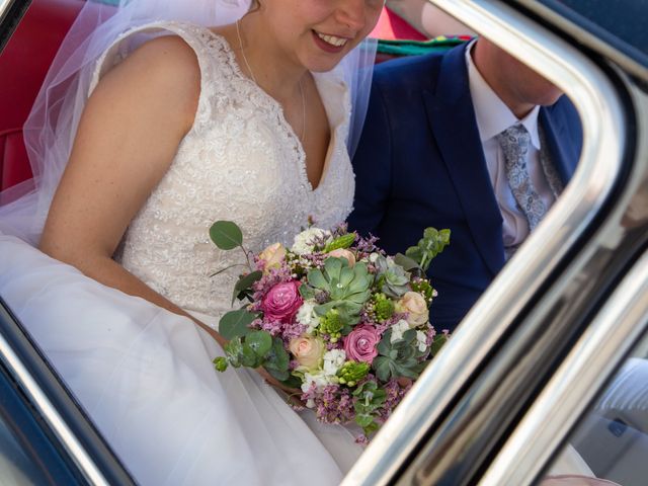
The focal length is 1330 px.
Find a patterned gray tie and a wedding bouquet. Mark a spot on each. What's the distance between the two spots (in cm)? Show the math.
Patterned gray tie: pixel (520, 173), depth ≈ 214.8 cm
Wedding bouquet: pixel (335, 320), depth ≈ 151.5 cm
Offset in the image plane ≈ 36.6 cm
Depth offset = 214.8 − 151.5 = 63.3 cm
Straight-line distance = √(offset in the image plane² + depth offset²) = √(36.6² + 63.3²) = 73.1 cm
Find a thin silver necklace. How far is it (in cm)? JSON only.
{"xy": [254, 79], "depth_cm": 185.3}
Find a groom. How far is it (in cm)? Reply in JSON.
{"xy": [462, 163], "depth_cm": 209.9}
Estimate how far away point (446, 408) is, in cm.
115.5
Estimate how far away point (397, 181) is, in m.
2.119
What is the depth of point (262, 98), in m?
1.834
